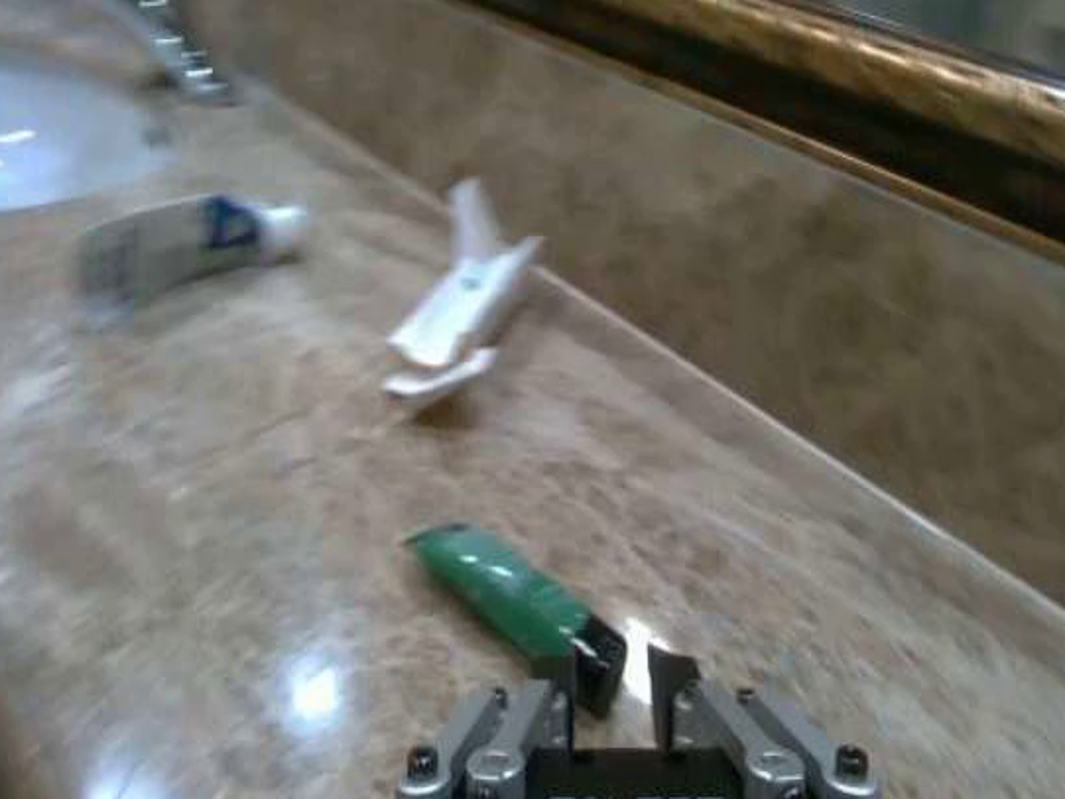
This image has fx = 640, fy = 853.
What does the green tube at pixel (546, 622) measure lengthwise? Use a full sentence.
In real life, the green tube at pixel (546, 622) is about 9.4 centimeters long.

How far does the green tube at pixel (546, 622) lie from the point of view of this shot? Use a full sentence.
The green tube at pixel (546, 622) appears at a camera distance of 25.1 centimeters.

